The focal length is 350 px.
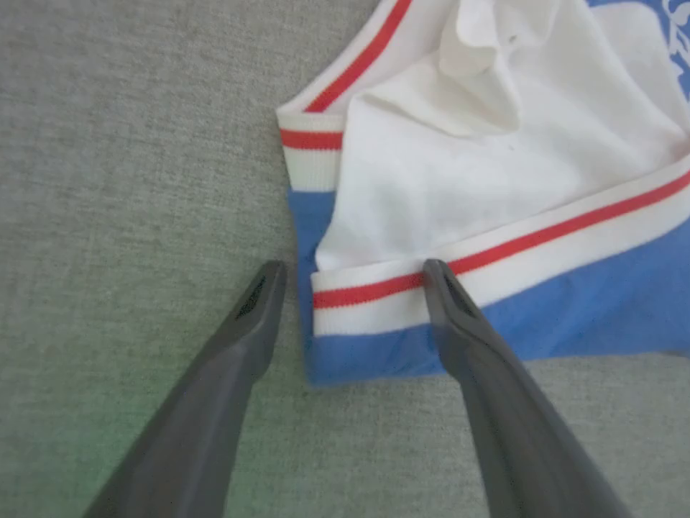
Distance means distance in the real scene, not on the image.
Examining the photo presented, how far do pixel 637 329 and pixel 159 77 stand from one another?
16.5 centimetres

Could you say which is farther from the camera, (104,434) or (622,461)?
(622,461)

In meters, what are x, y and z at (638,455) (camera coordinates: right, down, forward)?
(0.110, 0.073, 0.129)

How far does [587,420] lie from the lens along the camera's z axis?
0.400 ft

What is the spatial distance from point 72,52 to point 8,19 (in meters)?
0.02

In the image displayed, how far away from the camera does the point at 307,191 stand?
0.311 ft

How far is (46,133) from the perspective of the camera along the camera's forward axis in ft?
0.27

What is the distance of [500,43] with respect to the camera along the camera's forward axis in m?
0.10

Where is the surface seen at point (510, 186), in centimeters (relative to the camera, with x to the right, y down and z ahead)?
(5.0, -2.2, 10.6)

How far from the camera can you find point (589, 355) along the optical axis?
0.12 meters

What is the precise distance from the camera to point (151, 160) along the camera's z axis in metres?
0.09

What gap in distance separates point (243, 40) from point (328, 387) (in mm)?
101

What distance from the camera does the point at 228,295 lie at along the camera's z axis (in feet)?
0.30

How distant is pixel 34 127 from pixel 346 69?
0.08 m

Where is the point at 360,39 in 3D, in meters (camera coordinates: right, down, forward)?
(0.005, -0.066, 0.102)

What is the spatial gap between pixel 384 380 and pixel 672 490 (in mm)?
135

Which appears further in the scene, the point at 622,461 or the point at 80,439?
the point at 622,461

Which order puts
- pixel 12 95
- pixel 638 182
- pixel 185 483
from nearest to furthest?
pixel 185 483 → pixel 12 95 → pixel 638 182

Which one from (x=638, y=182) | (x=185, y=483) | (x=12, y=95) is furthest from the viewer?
(x=638, y=182)

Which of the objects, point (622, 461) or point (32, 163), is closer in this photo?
point (32, 163)

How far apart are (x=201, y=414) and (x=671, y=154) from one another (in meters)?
0.16

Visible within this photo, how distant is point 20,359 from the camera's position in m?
0.08

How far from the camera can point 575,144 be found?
111 mm
